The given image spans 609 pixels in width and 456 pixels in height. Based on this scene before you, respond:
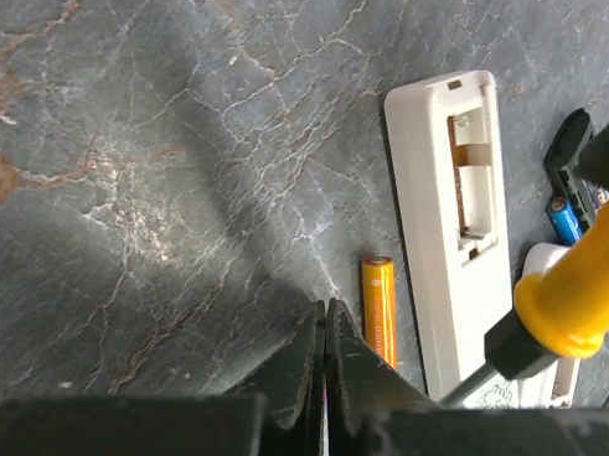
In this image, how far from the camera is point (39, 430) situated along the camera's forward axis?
1.30 inches

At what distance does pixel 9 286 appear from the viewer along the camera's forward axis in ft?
0.33

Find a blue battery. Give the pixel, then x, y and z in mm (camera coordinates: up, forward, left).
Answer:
(563, 217), at (5, 228, -125)

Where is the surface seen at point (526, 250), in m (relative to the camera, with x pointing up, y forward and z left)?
(-0.011, 0.227, -0.107)

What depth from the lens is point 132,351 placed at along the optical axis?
0.387 ft

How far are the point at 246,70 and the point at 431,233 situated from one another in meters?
0.08

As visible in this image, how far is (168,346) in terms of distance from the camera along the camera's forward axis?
123 mm

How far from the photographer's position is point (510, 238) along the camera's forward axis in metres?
0.22

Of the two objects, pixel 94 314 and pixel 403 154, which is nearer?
pixel 94 314

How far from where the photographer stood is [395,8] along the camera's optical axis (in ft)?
0.51

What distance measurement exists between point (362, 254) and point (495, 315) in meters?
0.06

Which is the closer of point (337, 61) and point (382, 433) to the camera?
point (382, 433)

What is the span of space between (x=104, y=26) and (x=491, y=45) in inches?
5.74

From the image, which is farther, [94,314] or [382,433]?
[94,314]

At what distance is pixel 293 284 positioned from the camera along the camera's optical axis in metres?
0.14

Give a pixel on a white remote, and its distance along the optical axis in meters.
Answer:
(448, 201), 0.151 meters

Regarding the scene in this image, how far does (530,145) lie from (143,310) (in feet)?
0.60

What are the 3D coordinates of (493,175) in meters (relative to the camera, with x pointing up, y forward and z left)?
(0.018, 0.161, -0.063)

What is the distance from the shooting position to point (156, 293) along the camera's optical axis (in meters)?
0.12
